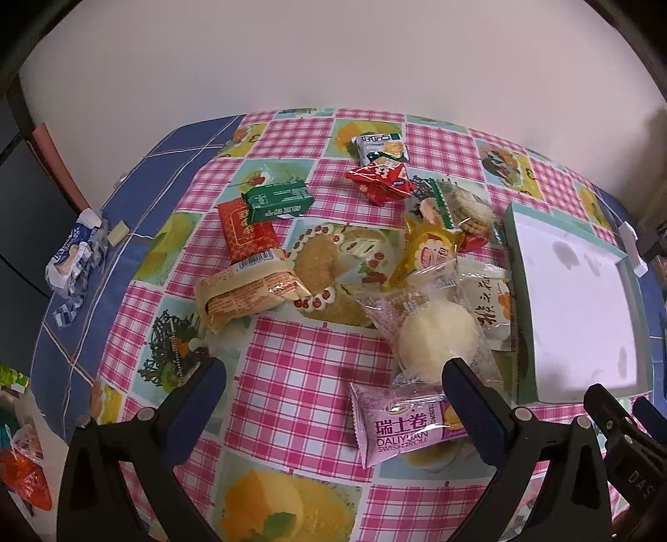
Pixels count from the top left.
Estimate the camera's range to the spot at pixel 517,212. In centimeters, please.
around 24.7 centimeters
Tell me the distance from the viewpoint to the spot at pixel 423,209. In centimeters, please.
around 22.7 centimeters
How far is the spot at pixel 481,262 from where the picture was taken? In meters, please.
around 0.222 meters
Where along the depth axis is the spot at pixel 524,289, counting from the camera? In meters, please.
around 0.194 meters
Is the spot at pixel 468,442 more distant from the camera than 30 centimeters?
no
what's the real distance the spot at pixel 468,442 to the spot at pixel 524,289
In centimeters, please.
around 14.8 centimeters
